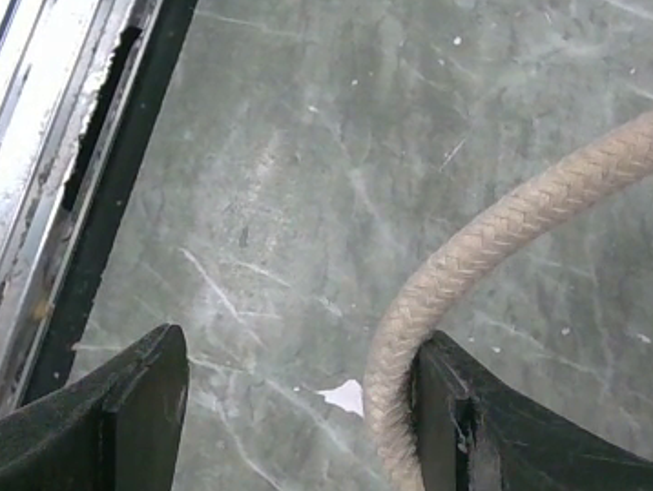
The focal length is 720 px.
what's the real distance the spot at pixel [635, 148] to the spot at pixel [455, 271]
3.6 centimetres
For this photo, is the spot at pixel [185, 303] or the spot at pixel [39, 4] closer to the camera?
The spot at pixel [185, 303]
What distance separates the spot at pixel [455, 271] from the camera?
12.7 centimetres
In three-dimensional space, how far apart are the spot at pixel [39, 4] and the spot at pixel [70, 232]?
11.4 centimetres
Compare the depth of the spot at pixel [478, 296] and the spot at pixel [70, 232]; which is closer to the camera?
The spot at pixel [478, 296]
